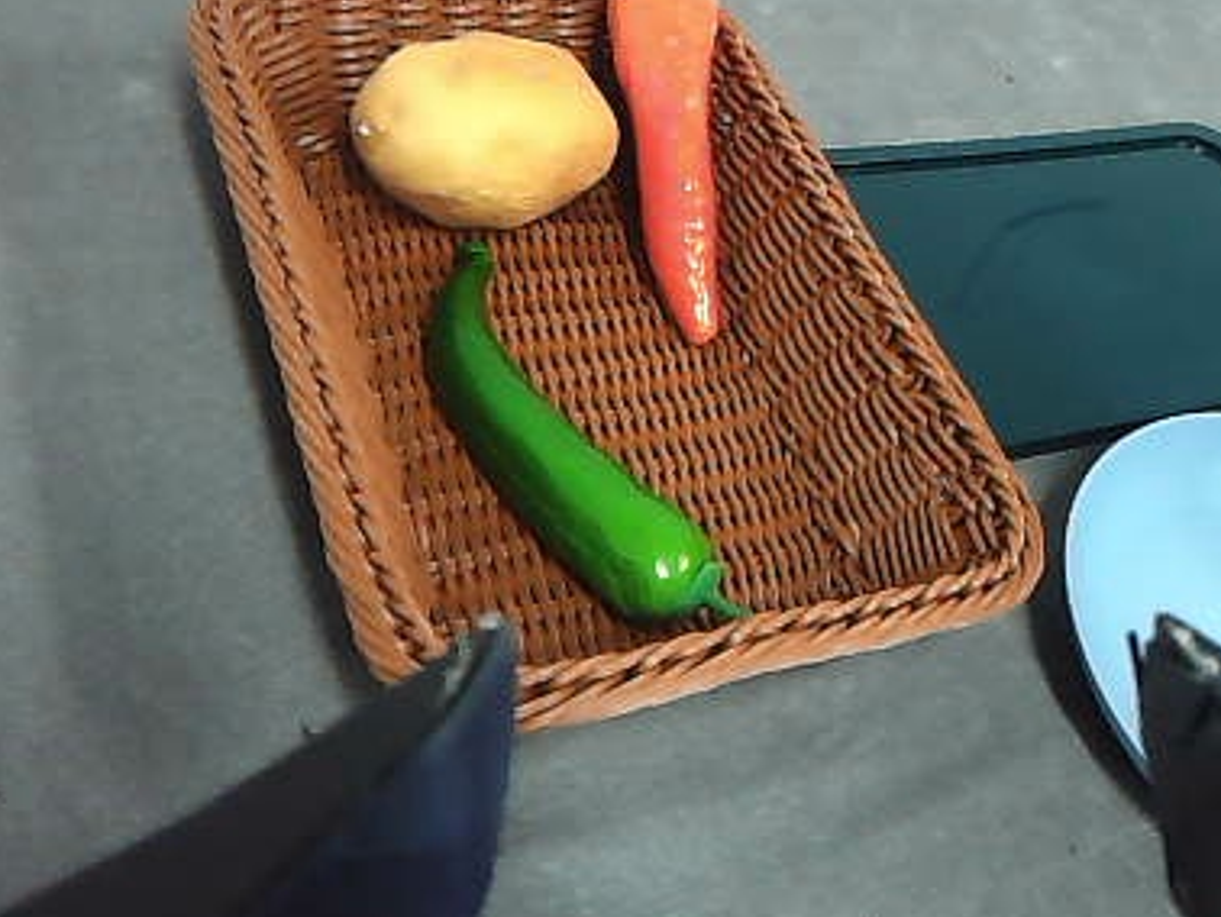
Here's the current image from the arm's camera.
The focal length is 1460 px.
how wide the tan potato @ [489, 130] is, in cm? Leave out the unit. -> 8.6
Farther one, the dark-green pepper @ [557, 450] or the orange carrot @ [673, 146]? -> orange carrot
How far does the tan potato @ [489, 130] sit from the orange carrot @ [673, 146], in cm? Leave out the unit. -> 6.8
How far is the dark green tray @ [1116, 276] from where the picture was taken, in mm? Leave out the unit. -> 617
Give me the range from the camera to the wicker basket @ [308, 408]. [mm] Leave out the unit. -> 376
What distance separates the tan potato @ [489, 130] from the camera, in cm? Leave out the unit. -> 46.3
